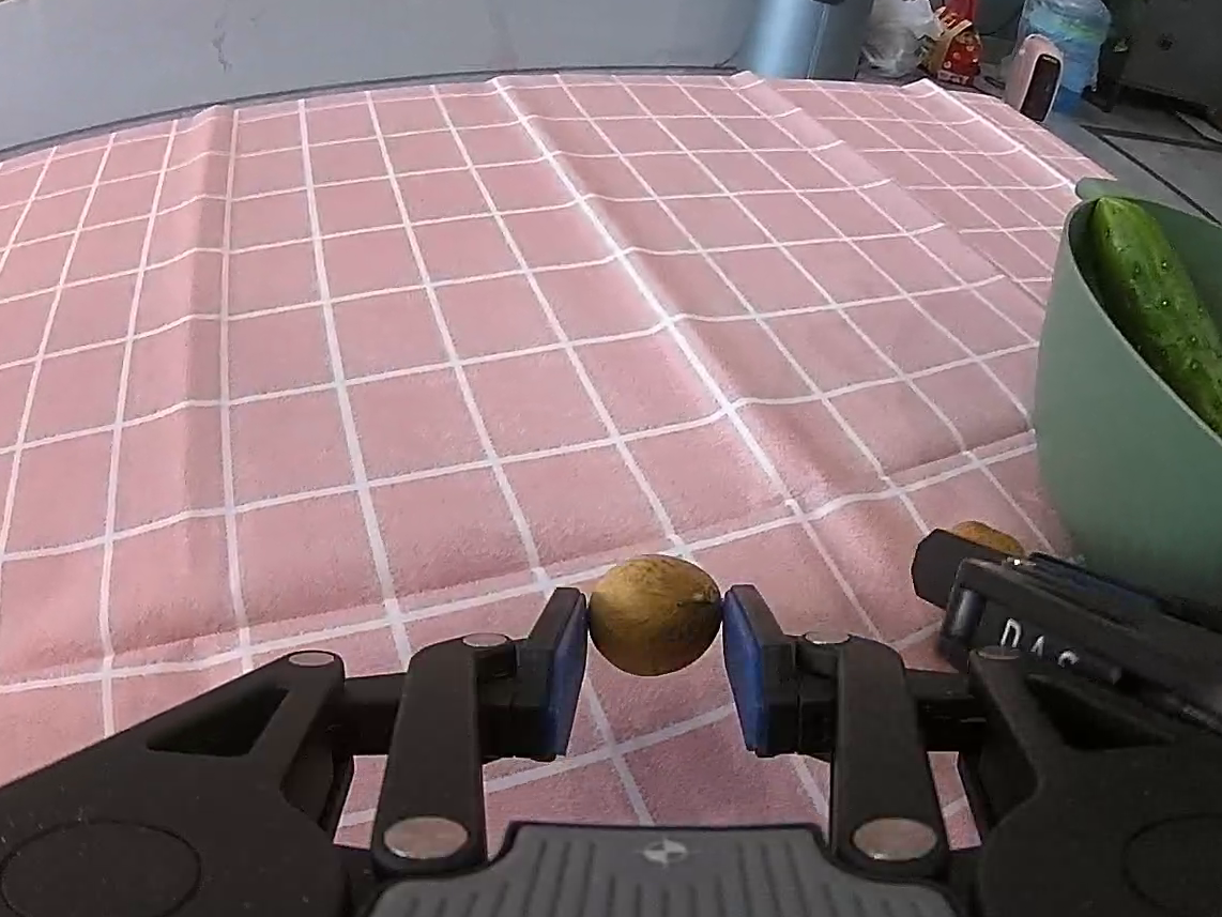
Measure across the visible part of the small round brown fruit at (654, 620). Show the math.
Real size ≈ 2.4 cm
Edge pixels: (654, 555), (654, 675)
Size in the image = 675 - 555 = 120 px
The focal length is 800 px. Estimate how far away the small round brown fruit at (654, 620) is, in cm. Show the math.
Depth = focal length × real size / size in the image = 800 × 2.4 / 120 = 16.0 cm
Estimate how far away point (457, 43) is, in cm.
146.0
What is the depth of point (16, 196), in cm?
30.2
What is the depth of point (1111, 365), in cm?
18.5
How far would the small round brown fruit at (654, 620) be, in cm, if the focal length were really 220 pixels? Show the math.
Depth = focal length × real size / size in the image = 220 × 2.4 / 120 = 4.4 cm
